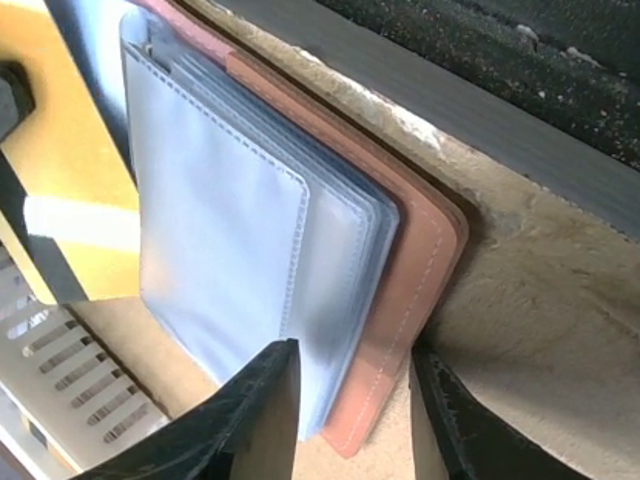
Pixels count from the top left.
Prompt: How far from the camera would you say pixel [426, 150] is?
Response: 116 mm

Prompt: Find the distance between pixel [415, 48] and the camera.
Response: 108 mm

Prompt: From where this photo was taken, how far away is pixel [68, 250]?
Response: 194 mm

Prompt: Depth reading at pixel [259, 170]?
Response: 130 mm

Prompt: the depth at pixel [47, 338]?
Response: 285 mm

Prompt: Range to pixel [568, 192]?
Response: 101 mm

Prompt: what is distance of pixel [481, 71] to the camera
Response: 102 mm

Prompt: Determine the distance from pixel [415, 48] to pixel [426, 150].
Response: 18 mm

